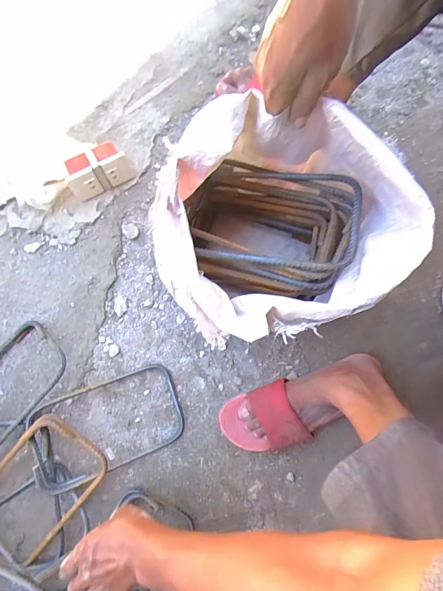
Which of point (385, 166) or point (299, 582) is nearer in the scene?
point (299, 582)

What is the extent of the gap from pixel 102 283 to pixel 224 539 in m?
0.493

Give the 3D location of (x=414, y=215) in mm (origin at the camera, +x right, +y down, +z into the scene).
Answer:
(226, -93, 388)

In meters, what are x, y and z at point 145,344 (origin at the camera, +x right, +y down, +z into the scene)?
(-0.149, 0.096, 0.645)

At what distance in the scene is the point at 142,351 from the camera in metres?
0.643

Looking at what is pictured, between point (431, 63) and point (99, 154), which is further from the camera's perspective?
point (431, 63)

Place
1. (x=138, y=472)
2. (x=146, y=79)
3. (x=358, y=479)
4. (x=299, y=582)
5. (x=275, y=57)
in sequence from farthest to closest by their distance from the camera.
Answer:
(x=146, y=79), (x=138, y=472), (x=358, y=479), (x=275, y=57), (x=299, y=582)

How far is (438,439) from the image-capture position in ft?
1.099

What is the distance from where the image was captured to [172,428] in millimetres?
613

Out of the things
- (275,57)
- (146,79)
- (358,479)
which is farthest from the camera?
(146,79)

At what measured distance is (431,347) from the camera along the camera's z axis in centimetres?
62.4

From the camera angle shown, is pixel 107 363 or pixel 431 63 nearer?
pixel 107 363

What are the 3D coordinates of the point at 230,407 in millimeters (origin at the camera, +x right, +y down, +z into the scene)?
(16, 201, 593)

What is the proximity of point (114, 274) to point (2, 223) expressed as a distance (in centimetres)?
24.5

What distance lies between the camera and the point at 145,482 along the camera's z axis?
59.7 centimetres

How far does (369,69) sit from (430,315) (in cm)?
44.6

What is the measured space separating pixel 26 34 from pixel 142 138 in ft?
1.186

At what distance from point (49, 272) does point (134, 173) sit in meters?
0.263

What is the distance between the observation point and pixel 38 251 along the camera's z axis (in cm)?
65.9

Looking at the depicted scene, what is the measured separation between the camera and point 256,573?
23.3 cm

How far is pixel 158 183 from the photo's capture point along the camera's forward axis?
0.390 meters

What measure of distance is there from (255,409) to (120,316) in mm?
310

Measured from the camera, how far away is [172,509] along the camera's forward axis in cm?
57.7
